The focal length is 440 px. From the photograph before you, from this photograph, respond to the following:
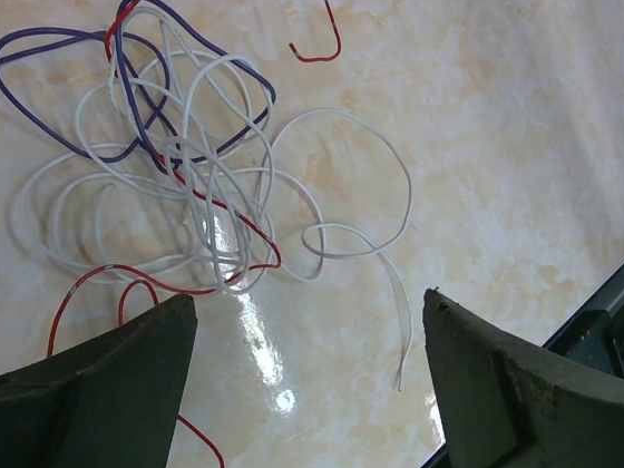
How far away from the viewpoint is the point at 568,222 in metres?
0.364

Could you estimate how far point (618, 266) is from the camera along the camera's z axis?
403mm

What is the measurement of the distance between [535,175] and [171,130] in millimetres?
283

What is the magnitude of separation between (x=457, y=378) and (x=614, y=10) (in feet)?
1.725

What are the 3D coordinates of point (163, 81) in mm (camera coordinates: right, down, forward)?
(-66, -67, 192)

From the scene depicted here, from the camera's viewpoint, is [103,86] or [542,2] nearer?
[103,86]

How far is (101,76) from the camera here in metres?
0.177

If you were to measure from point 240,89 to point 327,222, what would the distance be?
3.09 inches

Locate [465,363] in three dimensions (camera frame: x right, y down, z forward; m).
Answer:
(0.037, 0.032, 0.106)

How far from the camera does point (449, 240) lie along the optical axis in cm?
28.0

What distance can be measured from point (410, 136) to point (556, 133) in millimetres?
176

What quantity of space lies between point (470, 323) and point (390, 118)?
6.90 inches

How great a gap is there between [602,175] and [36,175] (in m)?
0.447

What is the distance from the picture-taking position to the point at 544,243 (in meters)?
0.339

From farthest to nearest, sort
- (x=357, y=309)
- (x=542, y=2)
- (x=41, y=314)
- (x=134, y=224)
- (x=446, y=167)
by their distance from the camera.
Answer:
(x=542, y=2)
(x=446, y=167)
(x=357, y=309)
(x=134, y=224)
(x=41, y=314)

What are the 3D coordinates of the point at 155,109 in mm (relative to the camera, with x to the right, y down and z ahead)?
(-67, -53, 187)

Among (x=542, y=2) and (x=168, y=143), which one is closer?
(x=168, y=143)

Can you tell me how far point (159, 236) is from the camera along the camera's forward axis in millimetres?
181

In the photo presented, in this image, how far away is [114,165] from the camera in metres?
0.176

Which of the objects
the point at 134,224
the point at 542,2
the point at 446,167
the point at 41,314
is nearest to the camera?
the point at 41,314

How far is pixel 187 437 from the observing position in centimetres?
17.7

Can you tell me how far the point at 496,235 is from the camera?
307 mm
